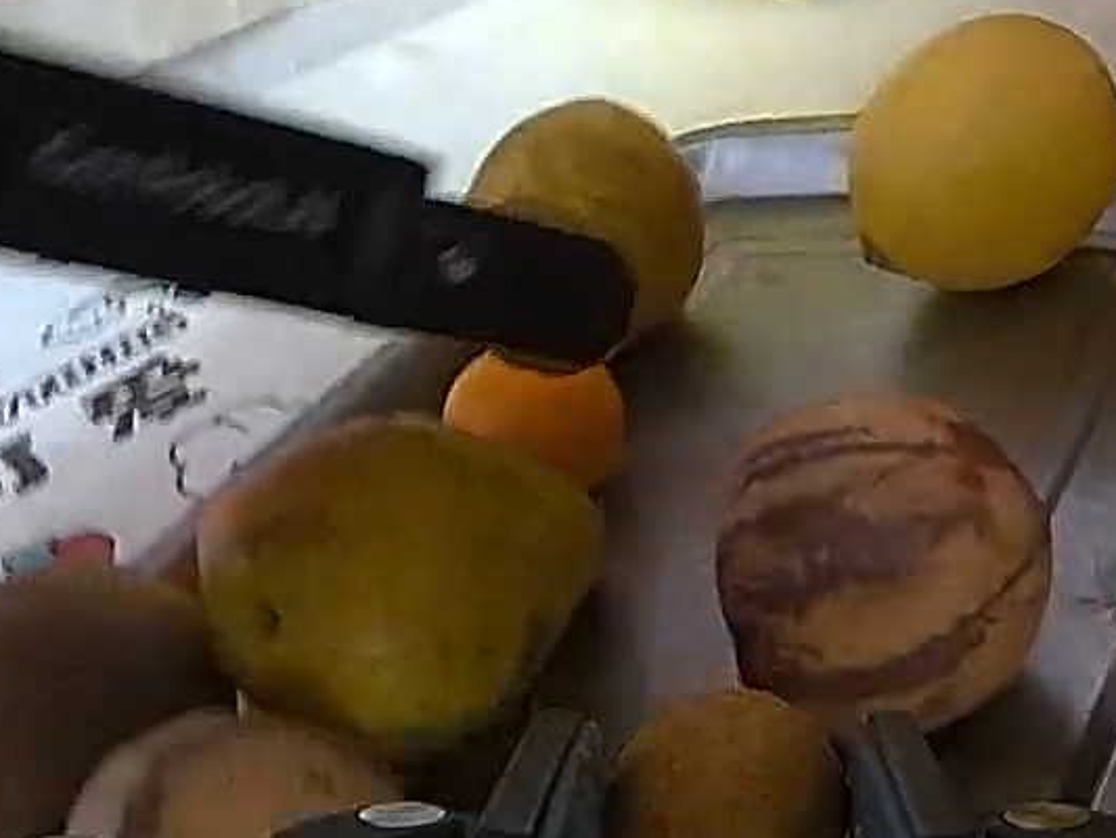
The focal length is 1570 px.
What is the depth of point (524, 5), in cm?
60.6
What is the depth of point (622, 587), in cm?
27.0
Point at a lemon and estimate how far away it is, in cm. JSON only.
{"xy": [983, 179], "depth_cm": 30.4}
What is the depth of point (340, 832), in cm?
9.2
